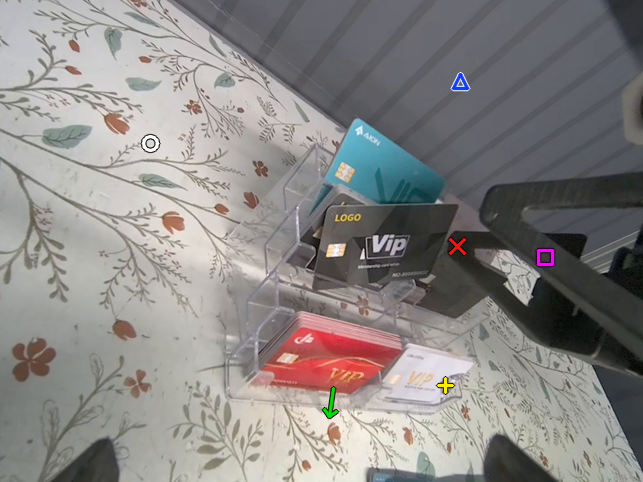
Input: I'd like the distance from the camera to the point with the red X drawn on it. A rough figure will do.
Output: 25 cm
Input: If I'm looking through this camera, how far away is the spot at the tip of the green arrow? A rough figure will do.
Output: 25 cm
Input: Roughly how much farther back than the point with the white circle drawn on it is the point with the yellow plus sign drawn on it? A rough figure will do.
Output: 5 cm
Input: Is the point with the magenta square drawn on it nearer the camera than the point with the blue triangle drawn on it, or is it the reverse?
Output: The point with the magenta square drawn on it
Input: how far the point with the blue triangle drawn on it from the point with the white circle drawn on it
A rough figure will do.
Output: 40 cm
